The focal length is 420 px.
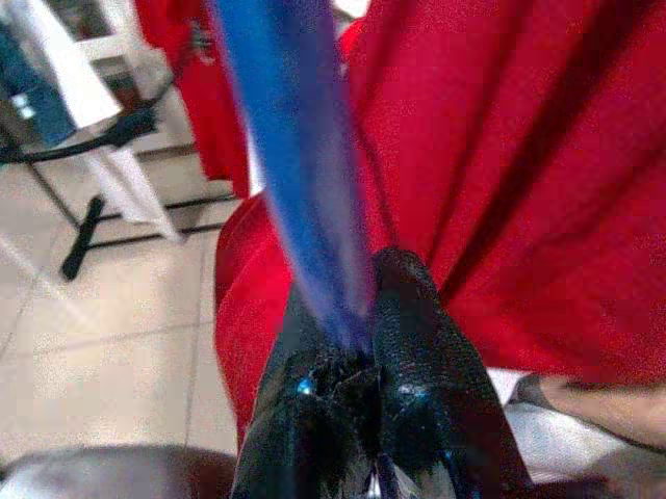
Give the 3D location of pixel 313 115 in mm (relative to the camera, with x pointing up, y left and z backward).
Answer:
(19, 3, -62)

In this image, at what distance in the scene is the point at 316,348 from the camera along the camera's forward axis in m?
0.061

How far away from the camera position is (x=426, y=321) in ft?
0.208

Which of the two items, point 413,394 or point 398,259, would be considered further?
point 398,259

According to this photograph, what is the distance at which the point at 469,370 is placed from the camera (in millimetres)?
60

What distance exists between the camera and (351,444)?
0.061m

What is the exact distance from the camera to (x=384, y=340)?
0.062m

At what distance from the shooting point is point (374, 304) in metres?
0.066

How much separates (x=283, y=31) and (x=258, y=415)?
0.053 m

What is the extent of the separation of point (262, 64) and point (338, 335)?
0.040m

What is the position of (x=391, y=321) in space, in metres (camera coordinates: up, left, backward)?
(-0.011, -0.009, -0.064)

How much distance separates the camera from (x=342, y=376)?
60 mm

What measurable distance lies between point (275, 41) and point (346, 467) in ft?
0.196

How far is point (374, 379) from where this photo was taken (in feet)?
0.207

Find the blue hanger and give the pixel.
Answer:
(297, 177)
